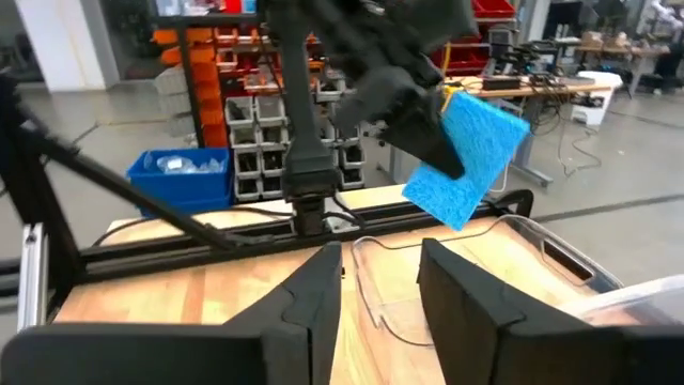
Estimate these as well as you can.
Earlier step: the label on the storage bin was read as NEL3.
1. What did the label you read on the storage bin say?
NEL3
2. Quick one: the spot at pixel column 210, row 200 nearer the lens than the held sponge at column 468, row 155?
No.
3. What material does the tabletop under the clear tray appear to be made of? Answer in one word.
Wood
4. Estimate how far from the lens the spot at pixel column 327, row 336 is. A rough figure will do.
7 centimeters.
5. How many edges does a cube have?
Twelve edges
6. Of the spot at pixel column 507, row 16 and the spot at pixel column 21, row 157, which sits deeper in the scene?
The spot at pixel column 507, row 16.
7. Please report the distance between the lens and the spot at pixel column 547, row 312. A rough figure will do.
6 centimeters.
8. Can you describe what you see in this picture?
A black robot arm holds a blue sponge above a wooden table with a clear tray on it, with shelves of bins and workbenches in the background.
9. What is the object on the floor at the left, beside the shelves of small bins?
It is a blue plastic bin with some clear items inside.
